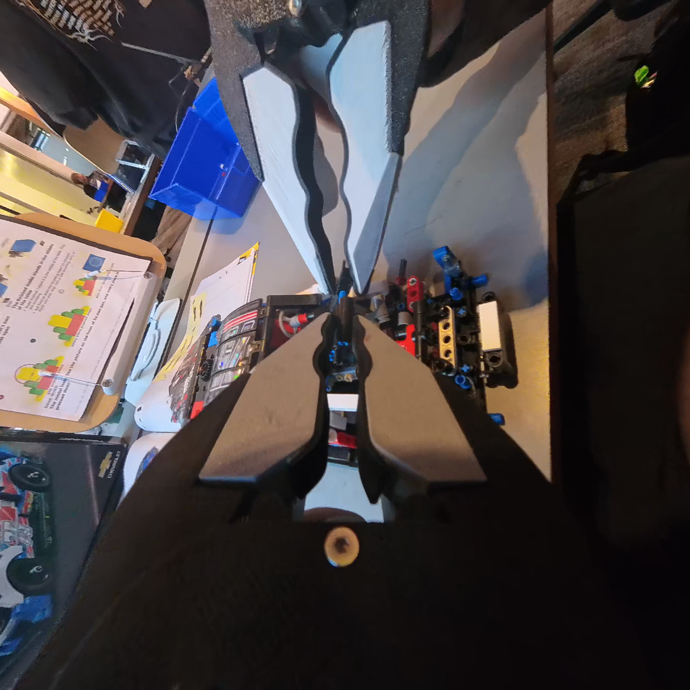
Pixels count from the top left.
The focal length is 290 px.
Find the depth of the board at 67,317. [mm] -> That's 461 mm.
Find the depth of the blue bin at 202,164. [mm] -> That's 650 mm.
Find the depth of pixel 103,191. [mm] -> That's 4233 mm.
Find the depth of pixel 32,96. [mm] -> That's 718 mm.
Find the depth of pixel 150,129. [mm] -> That's 853 mm.
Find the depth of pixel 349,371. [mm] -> That's 166 mm.
